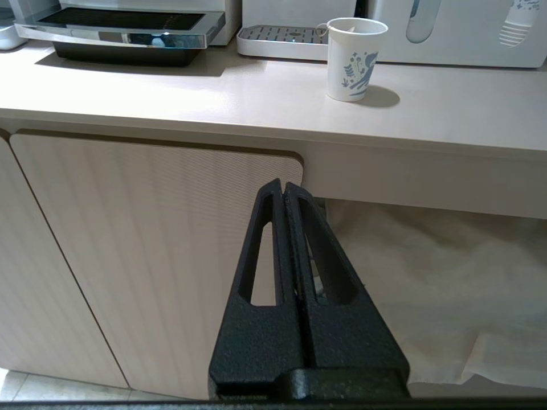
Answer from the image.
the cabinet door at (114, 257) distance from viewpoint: 62.0 centimeters
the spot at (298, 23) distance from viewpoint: 65.0 centimeters
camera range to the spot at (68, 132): 47.6 centimeters
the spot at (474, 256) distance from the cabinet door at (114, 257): 65.7 centimeters
